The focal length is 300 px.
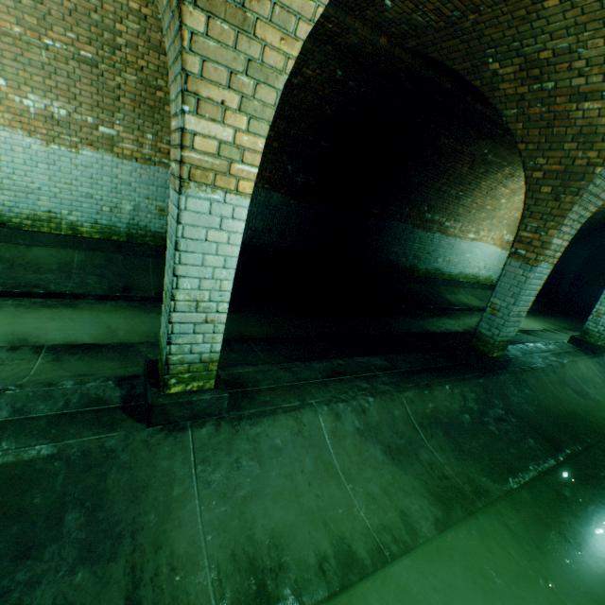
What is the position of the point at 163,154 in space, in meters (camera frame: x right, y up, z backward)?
(-2.74, 2.91, -5.95)

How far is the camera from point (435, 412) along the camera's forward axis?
384 centimetres

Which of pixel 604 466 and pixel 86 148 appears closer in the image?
pixel 604 466

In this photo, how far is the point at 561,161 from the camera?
13.3 ft

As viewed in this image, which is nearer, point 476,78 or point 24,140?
point 476,78

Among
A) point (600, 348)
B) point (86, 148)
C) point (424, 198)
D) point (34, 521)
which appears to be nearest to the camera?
point (34, 521)

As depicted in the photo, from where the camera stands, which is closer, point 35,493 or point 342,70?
point 35,493

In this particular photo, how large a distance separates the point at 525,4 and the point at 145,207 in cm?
644

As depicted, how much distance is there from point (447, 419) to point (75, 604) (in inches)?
149

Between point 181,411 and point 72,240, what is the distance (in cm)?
516

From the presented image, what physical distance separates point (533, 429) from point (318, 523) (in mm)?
3732

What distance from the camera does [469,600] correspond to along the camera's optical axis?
2.24 metres

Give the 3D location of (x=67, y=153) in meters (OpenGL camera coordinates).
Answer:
(-4.13, 2.61, -5.31)

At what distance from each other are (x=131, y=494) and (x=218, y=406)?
2.73ft

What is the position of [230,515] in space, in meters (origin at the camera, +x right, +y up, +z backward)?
(-0.53, -1.56, -2.21)

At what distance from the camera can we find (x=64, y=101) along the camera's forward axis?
4996mm

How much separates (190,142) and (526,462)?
4793 millimetres

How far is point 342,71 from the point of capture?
18.3ft

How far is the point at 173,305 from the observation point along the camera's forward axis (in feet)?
7.23

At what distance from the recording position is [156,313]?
5215mm

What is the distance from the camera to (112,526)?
193cm

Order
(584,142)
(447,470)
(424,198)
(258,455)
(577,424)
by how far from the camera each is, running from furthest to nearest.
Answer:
(424,198)
(577,424)
(584,142)
(447,470)
(258,455)

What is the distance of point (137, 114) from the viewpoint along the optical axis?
5480 mm
